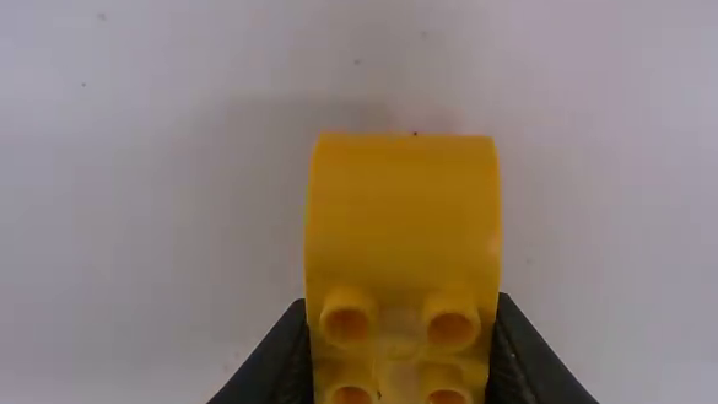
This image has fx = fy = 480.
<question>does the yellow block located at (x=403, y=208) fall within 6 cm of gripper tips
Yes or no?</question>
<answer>Yes.</answer>
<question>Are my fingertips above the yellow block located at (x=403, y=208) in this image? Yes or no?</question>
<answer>No.</answer>
